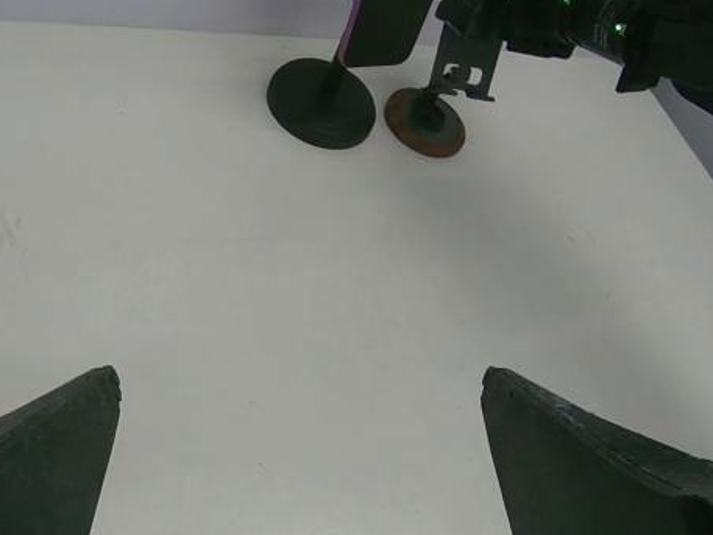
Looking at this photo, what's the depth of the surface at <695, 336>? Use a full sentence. The camera sees the surface at <695, 336> at a depth of 65.0 centimetres.
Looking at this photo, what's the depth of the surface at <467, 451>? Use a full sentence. The camera sees the surface at <467, 451> at a depth of 47.8 centimetres.
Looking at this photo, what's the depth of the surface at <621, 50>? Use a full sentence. The camera sees the surface at <621, 50> at a depth of 42.7 centimetres.
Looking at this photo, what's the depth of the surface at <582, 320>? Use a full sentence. The camera sees the surface at <582, 320> at a depth of 60.2 centimetres.
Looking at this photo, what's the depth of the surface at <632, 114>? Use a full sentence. The camera sees the surface at <632, 114> at a depth of 84.1 centimetres.
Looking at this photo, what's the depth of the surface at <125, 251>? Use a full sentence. The camera sees the surface at <125, 251> at a depth of 46.1 centimetres.
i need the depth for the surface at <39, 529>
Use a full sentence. In this image, the depth of the surface at <39, 529> is roughly 9.9 centimetres.
